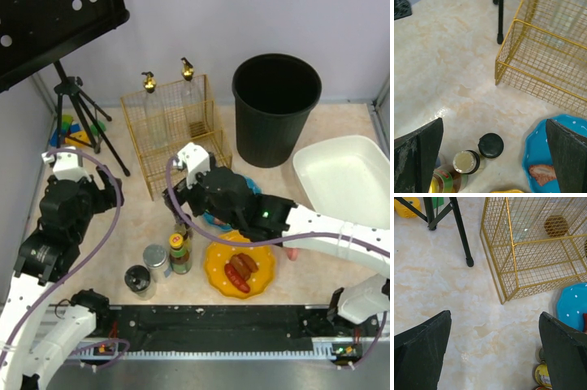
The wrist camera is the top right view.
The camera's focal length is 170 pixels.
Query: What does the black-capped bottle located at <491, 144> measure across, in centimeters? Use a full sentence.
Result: To grasp the black-capped bottle located at <491, 144>, the gripper must open about 4.1 cm.
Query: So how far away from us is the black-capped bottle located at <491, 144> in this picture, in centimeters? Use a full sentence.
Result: The distance from the camera to the black-capped bottle located at <491, 144> is 28.1 cm.
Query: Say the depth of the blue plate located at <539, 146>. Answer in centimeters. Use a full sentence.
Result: Along the camera's viewing axis, the blue plate located at <539, 146> is 37.3 cm out.
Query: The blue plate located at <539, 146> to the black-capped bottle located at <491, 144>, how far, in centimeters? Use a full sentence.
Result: The actual distance between the blue plate located at <539, 146> and the black-capped bottle located at <491, 144> is close to 14.0 cm.
